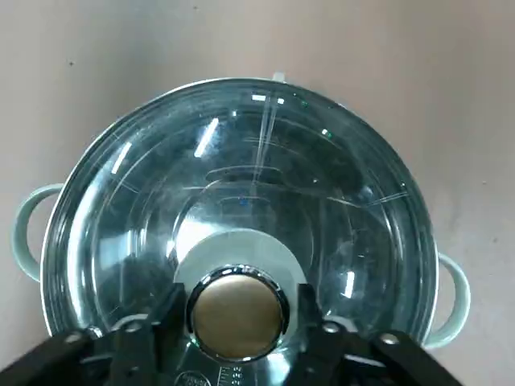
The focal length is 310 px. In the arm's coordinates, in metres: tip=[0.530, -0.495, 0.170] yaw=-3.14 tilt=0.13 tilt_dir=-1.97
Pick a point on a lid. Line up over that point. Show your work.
Lid: pixel (270, 223)
Going straight down, the gripper lands at: (242, 298)
Offset right in the image ≈ 0.018 m
Offset up in the image ≈ 0.033 m
Image right, in the arm's axes = (cos(yaw), sin(yaw)) = (cos(-3.14), sin(-3.14)) = (-1.000, -0.002)
Image up, in the arm's axes = (-sin(yaw), cos(yaw)) = (0.002, -1.000)
Move = offset right × image right + offset up × image up = 0.018 × (-1.000, -0.002) + 0.033 × (0.002, -1.000) = (-0.018, -0.033) m
Goal = tip + move = (0.530, -0.495) + (-0.018, -0.033) = (0.512, -0.528) m
Length of the move = √((-0.018)² + (-0.033)²) = 0.038 m
Lined up before moving (within 0.02 m)? 0.038 ≥ 0.02, so no
